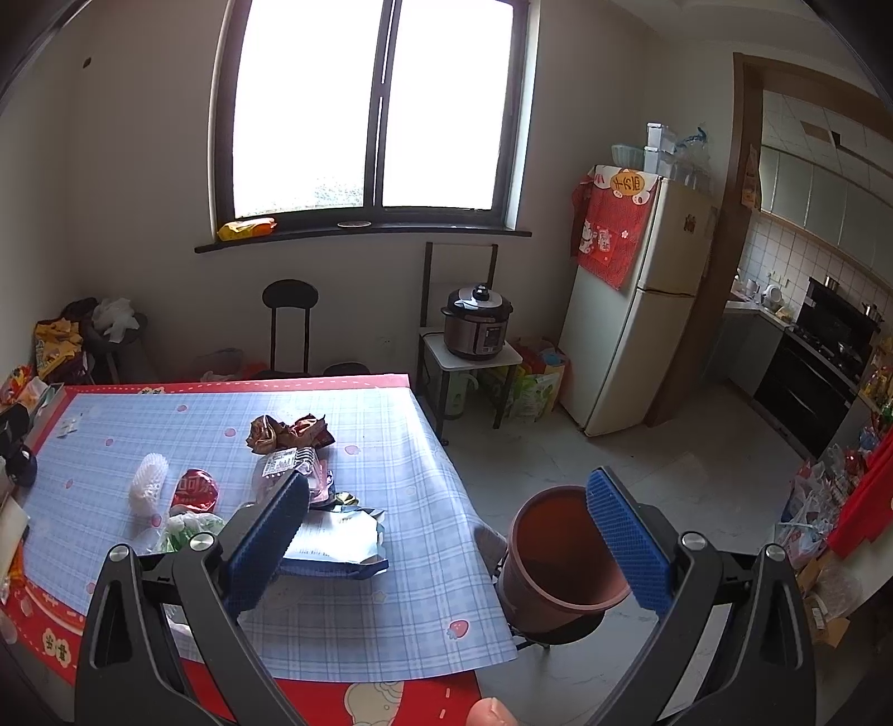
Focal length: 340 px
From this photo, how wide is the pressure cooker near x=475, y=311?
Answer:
0.273 metres.
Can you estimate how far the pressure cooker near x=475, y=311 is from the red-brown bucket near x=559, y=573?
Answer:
1.013 metres.
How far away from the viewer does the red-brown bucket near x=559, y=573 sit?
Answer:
0.657 metres.
